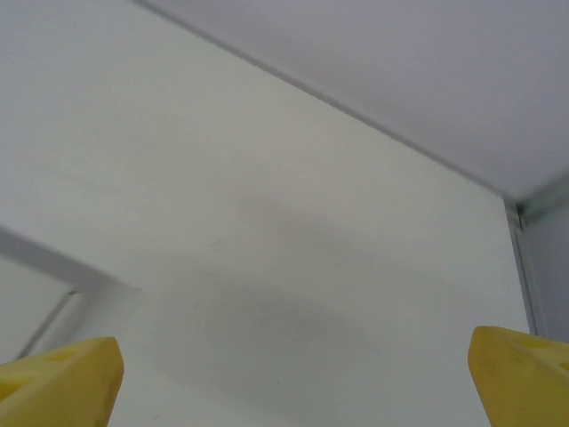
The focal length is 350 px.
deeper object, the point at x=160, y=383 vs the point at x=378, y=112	the point at x=378, y=112
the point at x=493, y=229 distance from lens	17.9 in
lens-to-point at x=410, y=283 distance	13.7 in
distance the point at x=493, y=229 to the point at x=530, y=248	3.7 in
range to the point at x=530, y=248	19.6 in
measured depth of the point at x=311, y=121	16.6 in
